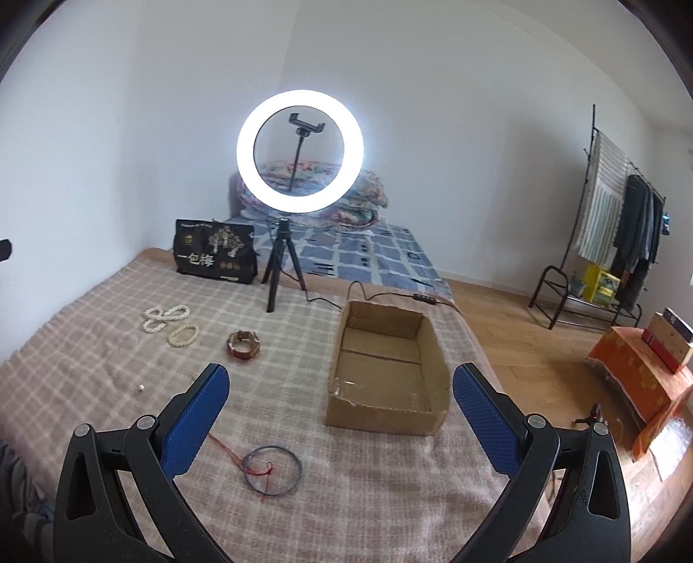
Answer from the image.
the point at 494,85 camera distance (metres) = 1.207
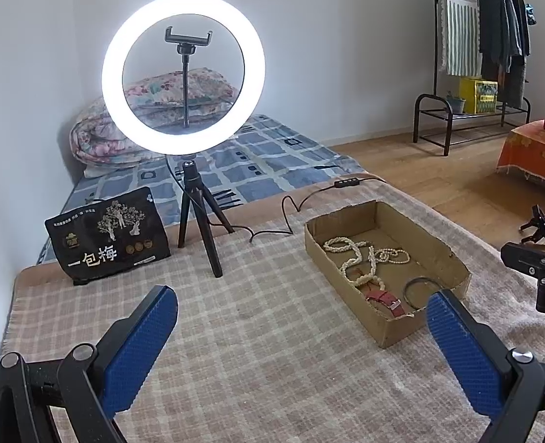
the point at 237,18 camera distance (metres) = 0.374
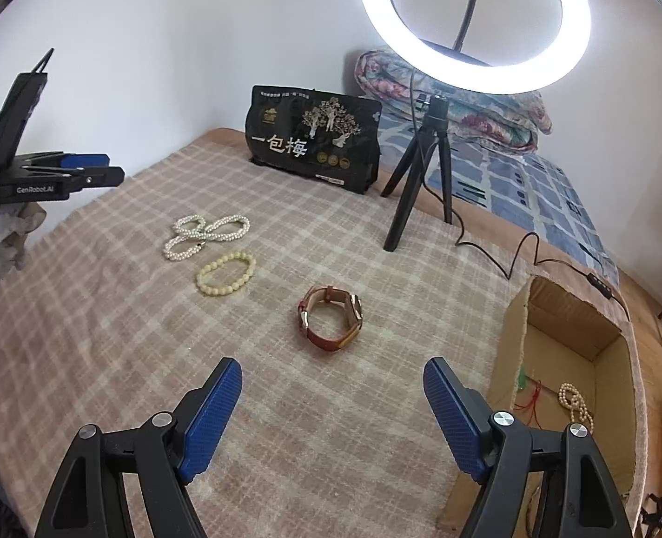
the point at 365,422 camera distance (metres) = 0.195
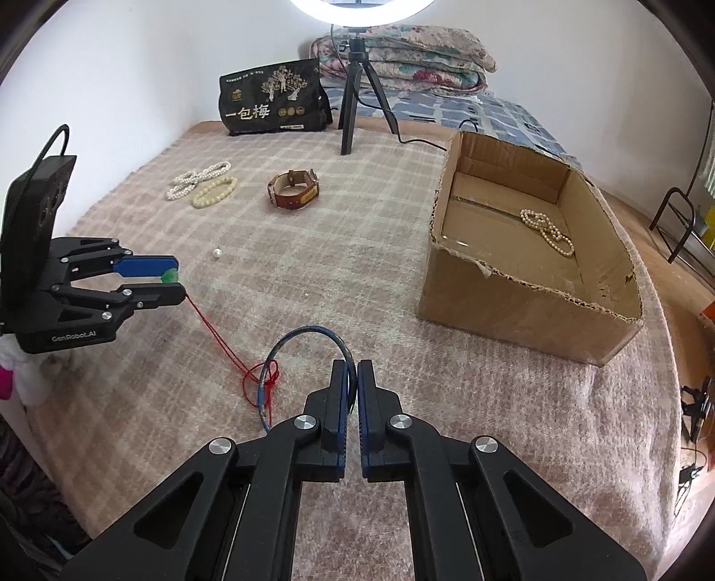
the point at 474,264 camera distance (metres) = 0.127
